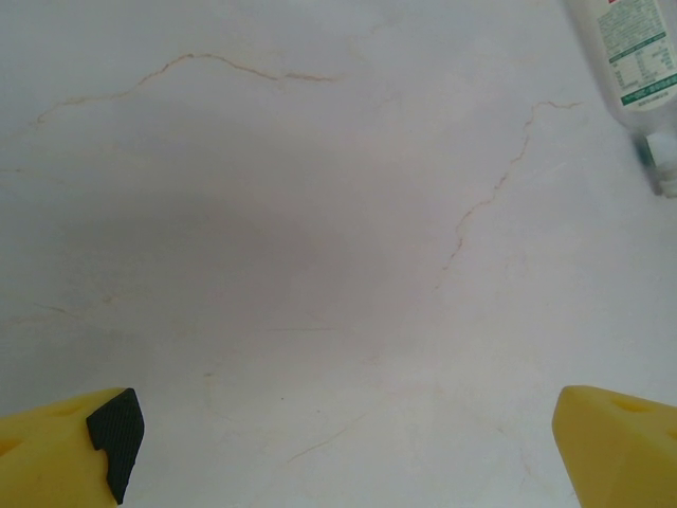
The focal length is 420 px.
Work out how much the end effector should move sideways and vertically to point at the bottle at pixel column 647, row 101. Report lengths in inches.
right 9.6 / up 1.5
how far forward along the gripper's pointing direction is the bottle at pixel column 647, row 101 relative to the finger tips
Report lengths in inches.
11.1
